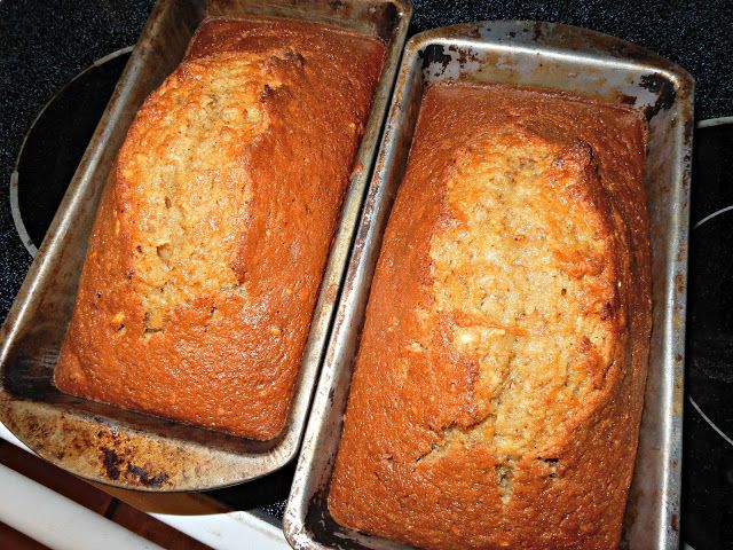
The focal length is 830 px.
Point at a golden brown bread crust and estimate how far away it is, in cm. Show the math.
Position in the image: (220, 226)
Endpoints: (148, 411), (302, 23)
Size in pixels = √((302 - 148)² + (411 - 23)²) = 417 px
True size ≈ 19.5 cm
Depth = focal length · true size / size in pixels = 830 · 19.5 / 417 = 38.8 cm
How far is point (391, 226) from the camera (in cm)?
40.1
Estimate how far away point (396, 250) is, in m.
0.391
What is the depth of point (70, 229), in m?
0.406
